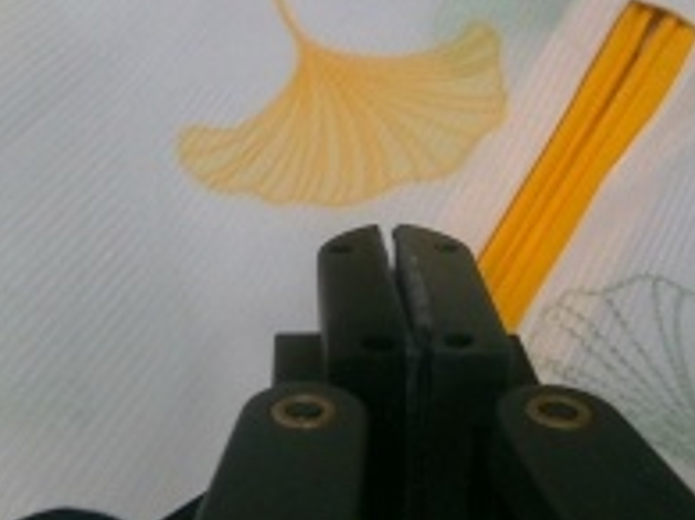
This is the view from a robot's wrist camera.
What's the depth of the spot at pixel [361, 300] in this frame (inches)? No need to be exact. approx. 3 inches
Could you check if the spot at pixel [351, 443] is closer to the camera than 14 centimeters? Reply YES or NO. YES
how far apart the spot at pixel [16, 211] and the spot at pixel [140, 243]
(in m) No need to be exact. approx. 0.02 meters
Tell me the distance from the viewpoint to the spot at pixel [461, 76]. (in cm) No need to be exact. approx. 13 centimeters
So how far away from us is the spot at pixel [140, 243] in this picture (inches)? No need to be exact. approx. 5 inches
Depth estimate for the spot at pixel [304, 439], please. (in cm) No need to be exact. approx. 7 centimeters
